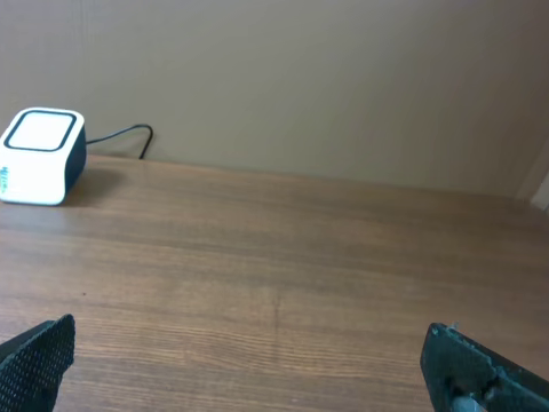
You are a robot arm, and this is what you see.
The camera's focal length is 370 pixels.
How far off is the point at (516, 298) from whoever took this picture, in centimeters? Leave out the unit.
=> 43.3
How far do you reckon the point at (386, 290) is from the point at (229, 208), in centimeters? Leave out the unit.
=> 22.3
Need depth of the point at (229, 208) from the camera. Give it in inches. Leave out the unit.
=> 19.9
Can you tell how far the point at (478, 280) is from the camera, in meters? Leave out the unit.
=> 0.452
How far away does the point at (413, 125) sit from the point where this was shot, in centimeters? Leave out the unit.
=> 61.8
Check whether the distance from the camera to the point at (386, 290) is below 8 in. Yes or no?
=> No
